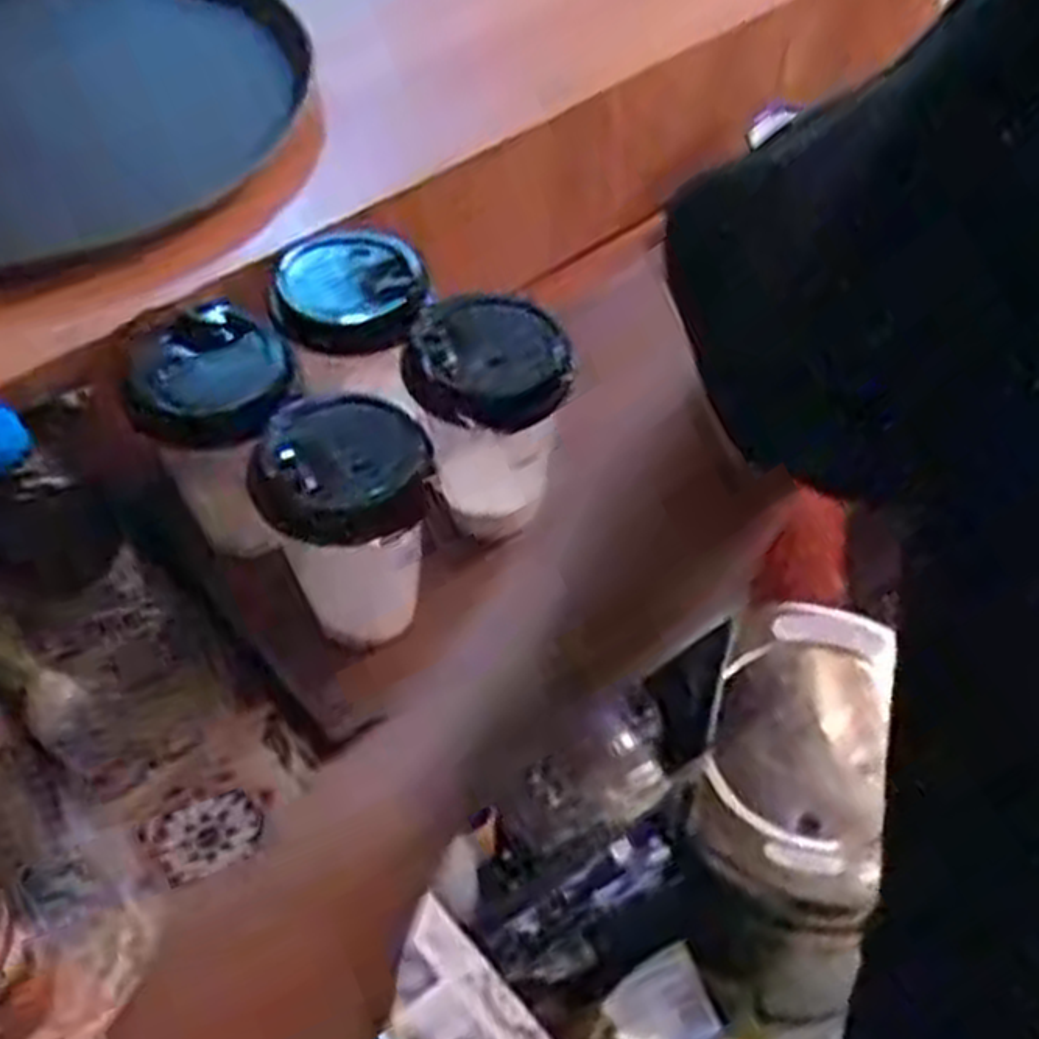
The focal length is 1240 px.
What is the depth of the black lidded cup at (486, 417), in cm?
66.7
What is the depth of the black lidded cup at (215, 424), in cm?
65.8
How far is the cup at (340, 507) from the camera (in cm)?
62.3
